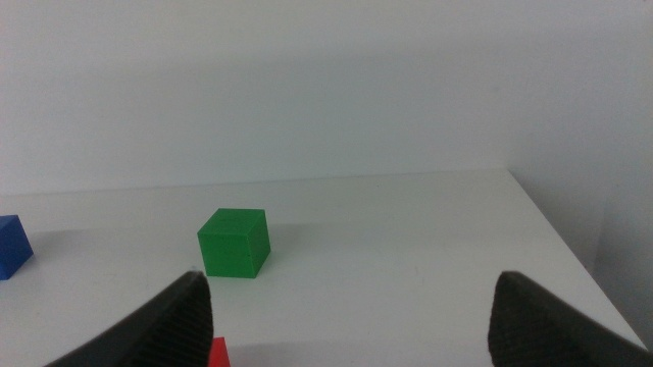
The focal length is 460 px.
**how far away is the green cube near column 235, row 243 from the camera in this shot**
444 millimeters

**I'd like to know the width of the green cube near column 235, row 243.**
72 millimeters

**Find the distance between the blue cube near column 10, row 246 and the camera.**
493 millimeters

